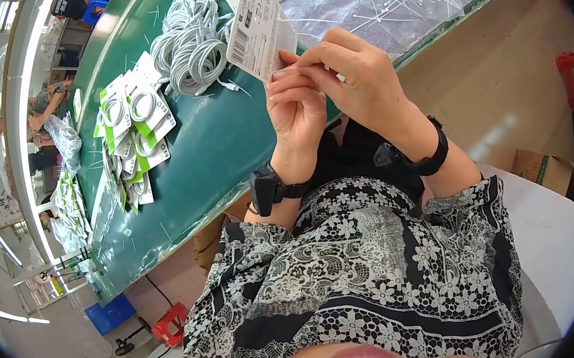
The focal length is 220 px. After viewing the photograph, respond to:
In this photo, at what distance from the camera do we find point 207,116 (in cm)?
42.0

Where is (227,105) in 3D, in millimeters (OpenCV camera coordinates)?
(-118, -146, 401)

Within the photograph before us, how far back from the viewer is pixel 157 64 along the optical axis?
341 mm

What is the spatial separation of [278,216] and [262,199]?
0.080 metres

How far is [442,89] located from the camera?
79.7 cm

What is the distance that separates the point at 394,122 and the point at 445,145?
0.274 ft

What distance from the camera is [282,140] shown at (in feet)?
0.947

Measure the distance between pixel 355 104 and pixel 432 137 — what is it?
0.101 metres

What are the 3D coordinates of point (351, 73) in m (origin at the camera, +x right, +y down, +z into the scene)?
(0.055, -0.088, 0.159)

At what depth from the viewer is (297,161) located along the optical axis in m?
0.294

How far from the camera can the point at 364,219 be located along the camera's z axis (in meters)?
0.268

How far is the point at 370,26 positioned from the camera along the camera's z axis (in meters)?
0.271

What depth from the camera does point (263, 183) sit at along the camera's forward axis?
0.283m

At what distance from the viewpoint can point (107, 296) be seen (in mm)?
1218

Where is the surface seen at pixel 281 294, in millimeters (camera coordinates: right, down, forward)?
(-6, 129, 215)

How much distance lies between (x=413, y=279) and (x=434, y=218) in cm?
15.1

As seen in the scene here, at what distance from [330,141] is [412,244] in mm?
520

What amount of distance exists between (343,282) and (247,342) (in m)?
0.123
